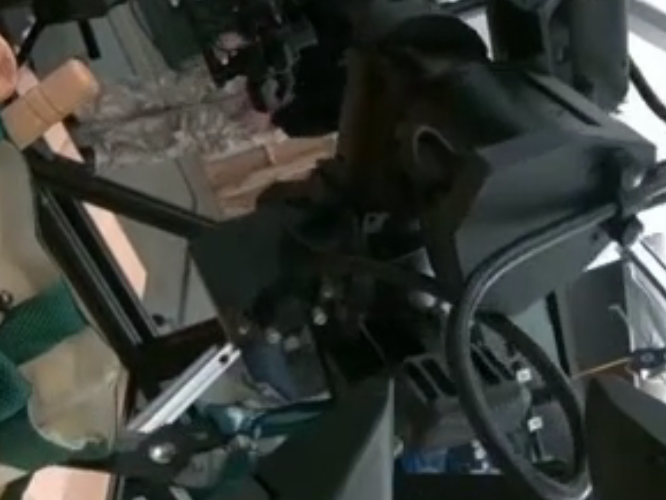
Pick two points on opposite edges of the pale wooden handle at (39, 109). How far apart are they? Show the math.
Real size ≈ 4.4 cm
Edges: (8, 132), (90, 73)
Apparent size = √((90 - 8)² + (132 - 73)²) = 101 px
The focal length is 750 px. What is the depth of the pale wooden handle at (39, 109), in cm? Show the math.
Distance from the camera = focal length × real size / apparent size = 750 × 4.4 / 101 = 32.7 cm
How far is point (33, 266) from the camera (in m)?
0.313
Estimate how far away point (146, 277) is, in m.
0.967
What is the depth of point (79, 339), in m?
0.326
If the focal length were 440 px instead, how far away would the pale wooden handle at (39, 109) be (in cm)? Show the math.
Distance from the camera = focal length × real size / apparent size = 440 × 4.4 / 101 = 19.2 cm
